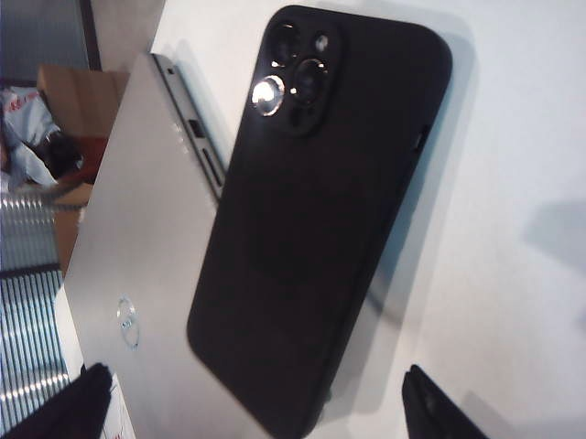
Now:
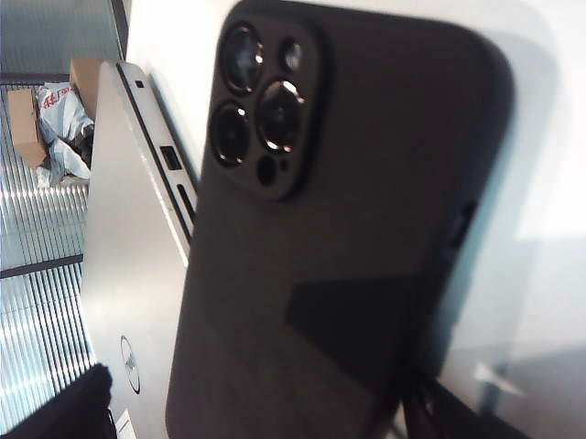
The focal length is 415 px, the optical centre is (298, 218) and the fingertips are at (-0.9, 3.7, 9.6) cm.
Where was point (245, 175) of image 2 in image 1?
[280, 121]
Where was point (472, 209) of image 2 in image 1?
[426, 132]
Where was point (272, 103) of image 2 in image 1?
[303, 73]
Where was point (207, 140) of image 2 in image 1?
[247, 102]
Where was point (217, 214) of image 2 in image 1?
[253, 153]
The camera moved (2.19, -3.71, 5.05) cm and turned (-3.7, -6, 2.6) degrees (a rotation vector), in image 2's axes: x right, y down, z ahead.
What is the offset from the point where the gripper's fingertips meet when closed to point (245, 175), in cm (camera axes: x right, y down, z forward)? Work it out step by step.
Match in image 1: (280, 121)
Lens distortion: small
Without the rotation = (280, 121) rotated by (3.7, 6, -2.6) degrees = (318, 92)
Parallax in y = 92 - 175 = -83 px
Pixels from centre = 92 - 218 = -126 px
Depth = (focal length * move down - pixels from centre * move ahead) / parallax = (415 * (-3.71) - (-126) * 5.05) / (-83) = (-1539.65 - (-636.3)) / (-83) = -903.35 / (-83) = 10.9 cm
Right of the camera = (x - centre x) * depth / focal length = (245 - 298) * 10.9 / 415 = -1.4 cm
Down from the camera = (y - centre y) * depth / focal length = (175 - 218) * 10.9 / 415 = -1.1 cm
Offset = (right, down, depth) - fingertips = (-1.4, -1.1, 10.9) - (-0.9, 3.7, 9.6) = (-0.5, -4.8, 1.3) cm
Between the fingers? no
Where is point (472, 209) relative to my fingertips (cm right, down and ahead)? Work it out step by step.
Match in image 1: (426, 132)
Lens distortion: small
Without the rotation = (426, 132) rotated by (3.7, 6, -2.6) degrees = (473, 93)
Parallax in y = 93 - 209 = -116 px
Pixels from centre = 93 - 218 = -125 px
Depth = (focal length * move down - pixels from centre * move ahead) / parallax = (415 * (-3.71) - (-125) * 5.05) / (-116) = (-1539.65 - (-631.25)) / (-116) = -908.4 / (-116) = 7.8 cm
Right of the camera = (x - centre x) * depth / focal length = (472 - 298) * 7.8 / 415 = 3.3 cm
Down from the camera = (y - centre y) * depth / focal length = (209 - 218) * 7.8 / 415 = -0.2 cm
Offset = (right, down, depth) - fingertips = (3.3, -0.2, 7.8) - (-0.9, 3.7, 9.6) = (4.2, -3.9, -1.8) cm
Between the fingers? no
